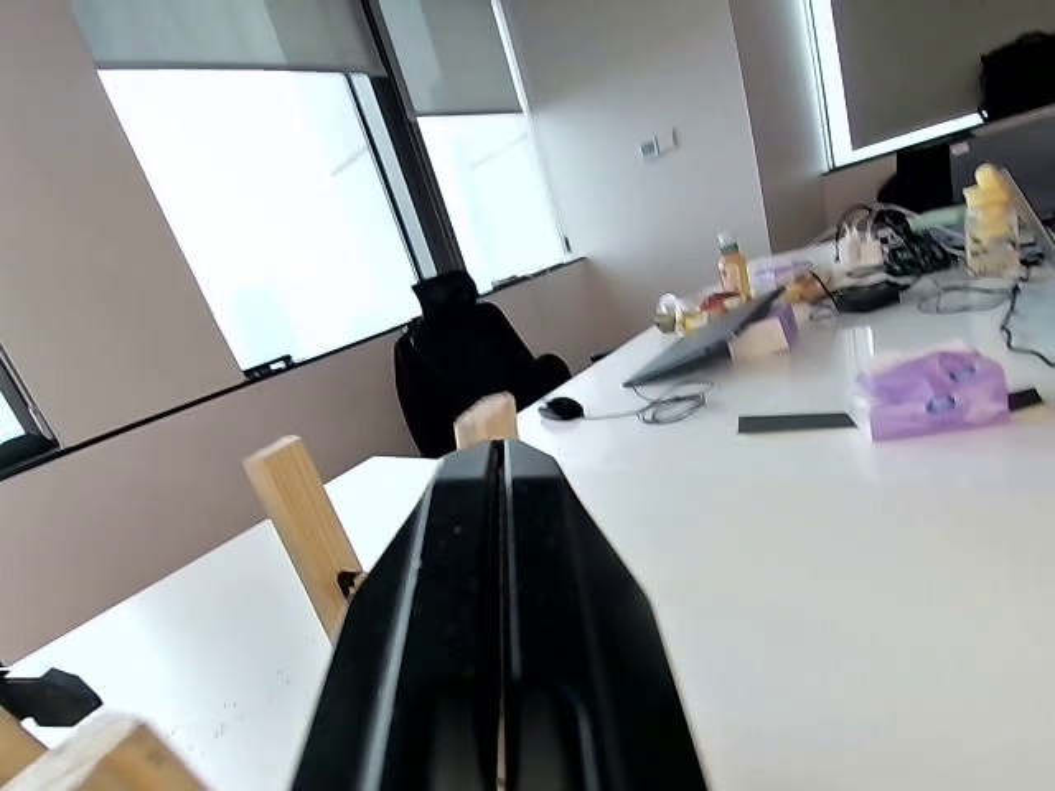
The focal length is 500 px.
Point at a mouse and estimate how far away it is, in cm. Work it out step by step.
Position in the image: (562, 407)
Edges: (539, 409), (582, 409)
Size in the image = 582 - 539 = 43 px
True size ≈ 8.4 cm
Distance from the camera = focal length × true size / size in the image = 500 × 8.4 / 43 = 97.7 cm
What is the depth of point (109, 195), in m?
1.298
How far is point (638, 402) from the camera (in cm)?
87.8
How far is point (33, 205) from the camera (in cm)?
119.1
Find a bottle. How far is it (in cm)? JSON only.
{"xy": [991, 223], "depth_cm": 89.3}
